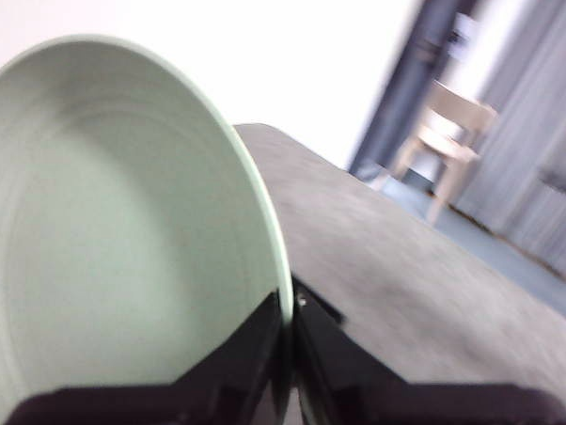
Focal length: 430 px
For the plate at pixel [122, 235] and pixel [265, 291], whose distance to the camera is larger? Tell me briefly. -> the plate at pixel [122, 235]
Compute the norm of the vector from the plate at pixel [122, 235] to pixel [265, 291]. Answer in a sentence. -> The distance is about 2.7 inches.
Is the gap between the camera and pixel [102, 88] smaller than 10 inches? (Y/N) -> Y.
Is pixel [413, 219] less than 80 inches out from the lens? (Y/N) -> Y.
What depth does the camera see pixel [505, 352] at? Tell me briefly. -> Maybe 24.3 inches.
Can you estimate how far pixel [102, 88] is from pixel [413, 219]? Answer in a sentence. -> That's roughly 32.1 inches.
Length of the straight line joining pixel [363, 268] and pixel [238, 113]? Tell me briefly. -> Estimated: 19.8 inches.
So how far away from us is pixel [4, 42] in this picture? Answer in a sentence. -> It's roughly 21.7 inches from the lens.
